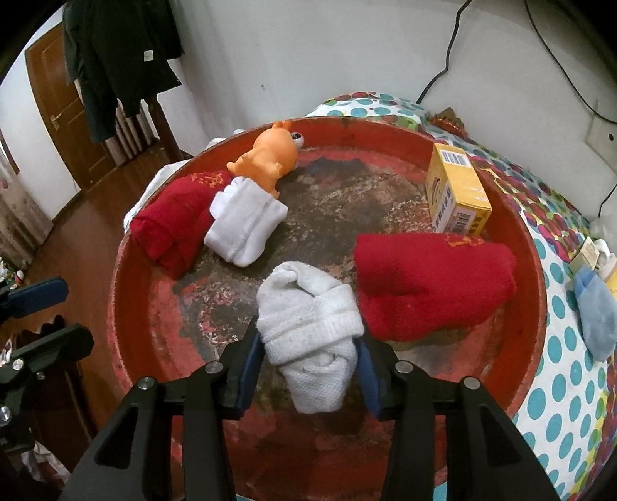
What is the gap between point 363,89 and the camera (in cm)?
37.0

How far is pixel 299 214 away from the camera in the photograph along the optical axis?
0.648 feet

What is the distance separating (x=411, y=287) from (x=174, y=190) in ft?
0.59

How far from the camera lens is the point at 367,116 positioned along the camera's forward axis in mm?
273

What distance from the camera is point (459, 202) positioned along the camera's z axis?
12.7cm

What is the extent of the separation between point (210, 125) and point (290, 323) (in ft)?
3.62

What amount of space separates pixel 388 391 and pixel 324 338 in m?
0.03

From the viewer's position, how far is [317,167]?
237 mm

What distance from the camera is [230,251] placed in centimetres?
15.1

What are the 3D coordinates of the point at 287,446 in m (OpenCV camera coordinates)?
(-0.011, 0.100, 0.100)

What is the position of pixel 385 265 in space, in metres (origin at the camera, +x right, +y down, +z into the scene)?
(0.041, 0.002, 0.122)

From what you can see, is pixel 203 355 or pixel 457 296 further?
pixel 203 355

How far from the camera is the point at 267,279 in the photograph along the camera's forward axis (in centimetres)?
11.5

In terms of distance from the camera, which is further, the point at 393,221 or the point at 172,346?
the point at 393,221

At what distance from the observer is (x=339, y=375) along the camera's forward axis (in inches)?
3.63

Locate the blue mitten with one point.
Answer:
(596, 308)

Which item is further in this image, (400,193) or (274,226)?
(400,193)

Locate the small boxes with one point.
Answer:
[588,253]

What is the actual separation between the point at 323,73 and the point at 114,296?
53.7cm
